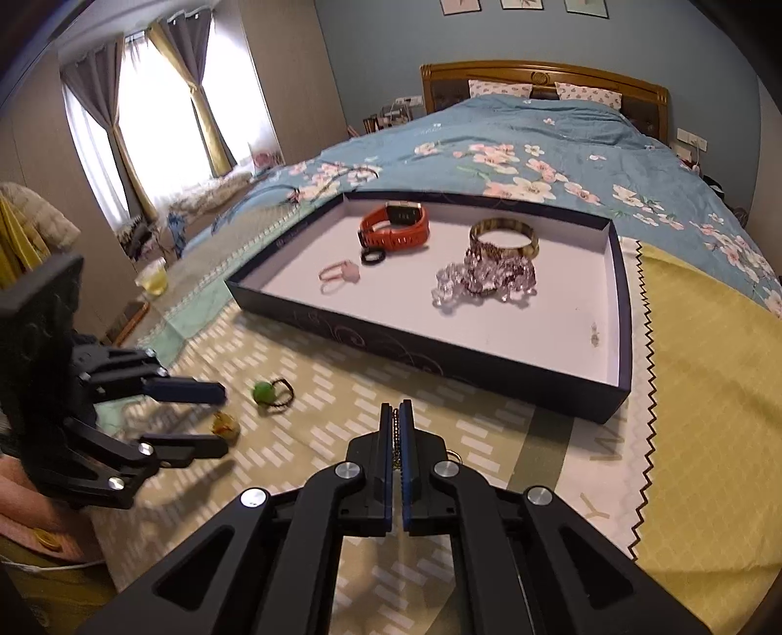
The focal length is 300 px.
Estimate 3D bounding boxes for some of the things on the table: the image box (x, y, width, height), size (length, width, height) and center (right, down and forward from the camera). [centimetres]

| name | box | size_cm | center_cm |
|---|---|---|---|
| shallow black box | [227, 191, 405, 232] | [27.8, 7.8, 2.8] | [0.4, -0.8, 19.5] |

